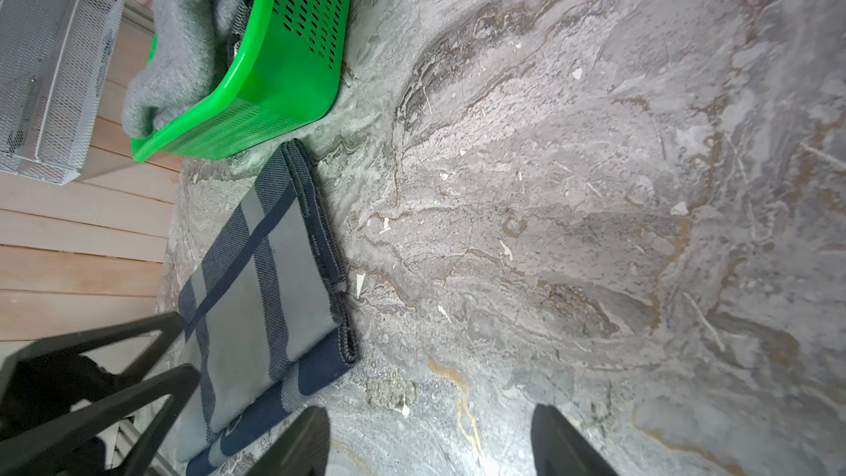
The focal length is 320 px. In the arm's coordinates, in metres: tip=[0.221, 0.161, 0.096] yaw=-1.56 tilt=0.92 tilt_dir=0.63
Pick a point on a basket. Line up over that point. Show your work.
Basket: at (277, 90)
Where the gripper would land: (542, 385)
Gap right in the picture ≈ -0.192 m
Gap up in the picture ≈ 0.212 m
Picture right, in the arm's axes = (cos(yaw), sin(yaw)) = (cos(-1.56), sin(-1.56)) = (0.011, -1.000)
Picture up, in the arm's axes = (-sin(yaw), cos(yaw)) = (1.000, 0.011)
Move = gap right · picture right + gap up · picture up = -0.192 · (0.011, -1.000) + 0.212 · (1.000, 0.011) = (0.210, 0.194) m
Goal = tip + move = (0.221, 0.161) + (0.210, 0.194) = (0.431, 0.355) m
Length of the move = √(0.210² + 0.194²) = 0.286 m
Lined up to begin with (within 0.02 m)? 0.286 ≥ 0.02, so no
